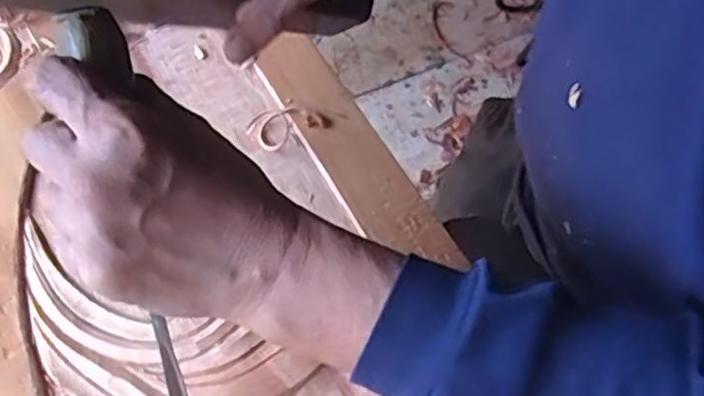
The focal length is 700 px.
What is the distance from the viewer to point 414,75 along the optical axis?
1.681m

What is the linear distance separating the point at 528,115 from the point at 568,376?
17.6 centimetres

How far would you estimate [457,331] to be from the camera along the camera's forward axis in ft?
0.958

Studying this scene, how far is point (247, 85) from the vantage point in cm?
47.0

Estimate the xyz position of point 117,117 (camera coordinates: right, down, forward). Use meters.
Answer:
(-0.096, -0.033, 0.273)

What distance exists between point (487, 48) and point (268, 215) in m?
1.510

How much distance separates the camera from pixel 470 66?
1696 millimetres

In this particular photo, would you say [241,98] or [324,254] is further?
[241,98]

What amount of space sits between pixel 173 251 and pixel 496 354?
0.452ft

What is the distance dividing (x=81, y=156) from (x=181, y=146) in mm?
41

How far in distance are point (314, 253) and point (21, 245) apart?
0.644 ft

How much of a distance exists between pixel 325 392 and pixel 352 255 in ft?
0.348

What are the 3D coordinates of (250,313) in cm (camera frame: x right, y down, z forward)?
(-4.6, 5.1, 30.9)

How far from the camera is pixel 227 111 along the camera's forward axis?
45.8cm

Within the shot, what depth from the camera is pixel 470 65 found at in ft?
5.564

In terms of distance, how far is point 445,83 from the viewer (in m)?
1.668

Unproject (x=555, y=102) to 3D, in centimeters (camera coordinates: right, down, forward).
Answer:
(10.6, -5.1, 38.9)

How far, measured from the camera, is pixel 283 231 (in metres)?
0.304

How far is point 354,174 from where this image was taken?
445 mm
